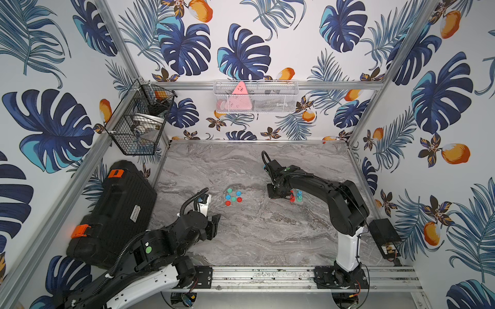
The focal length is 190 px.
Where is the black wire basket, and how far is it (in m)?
(137, 128), 0.845 m
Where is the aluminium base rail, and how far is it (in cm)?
(225, 278), 77.3 cm
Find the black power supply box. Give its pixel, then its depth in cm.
(387, 250), 81.3 cm
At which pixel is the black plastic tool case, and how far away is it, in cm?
(124, 211), 72.9 cm
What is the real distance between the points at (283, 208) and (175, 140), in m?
0.834
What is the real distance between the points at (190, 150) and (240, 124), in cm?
34.9
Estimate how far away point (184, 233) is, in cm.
47.4
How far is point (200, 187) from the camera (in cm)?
103.2
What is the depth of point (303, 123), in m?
1.174
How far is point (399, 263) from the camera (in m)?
0.841
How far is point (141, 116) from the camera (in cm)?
79.3
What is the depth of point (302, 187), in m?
0.642
